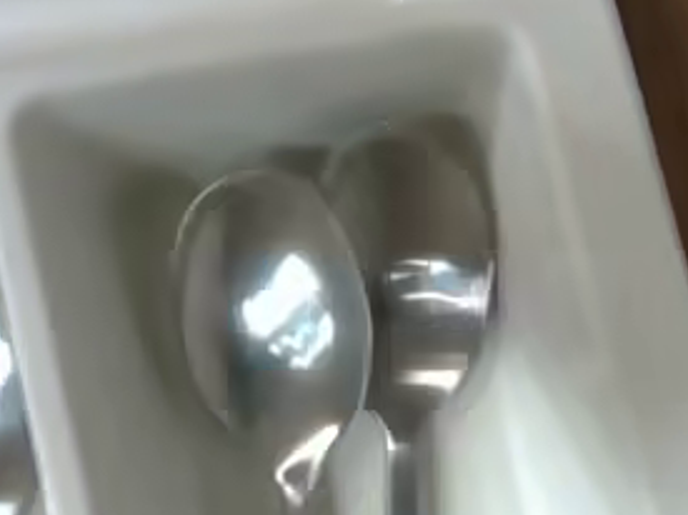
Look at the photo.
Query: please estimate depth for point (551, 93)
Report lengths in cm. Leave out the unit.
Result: 18.1
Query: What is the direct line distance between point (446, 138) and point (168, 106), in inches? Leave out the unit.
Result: 2.4
